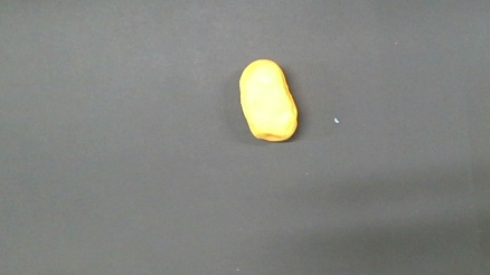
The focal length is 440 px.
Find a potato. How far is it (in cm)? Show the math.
Position in the image: (266, 100)
Opposite edges: (252, 63), (281, 140)
Size in pixels = sqrt((281 - 252)**2 + (140 - 63)**2) = 82 px
True size ~ 9.3 cm
Distance from the camera = focal length * true size / size in pixels = 440 * 9.3 / 82 = 49.9 cm
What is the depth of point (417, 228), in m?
0.54
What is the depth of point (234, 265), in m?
0.55
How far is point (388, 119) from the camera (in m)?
0.52
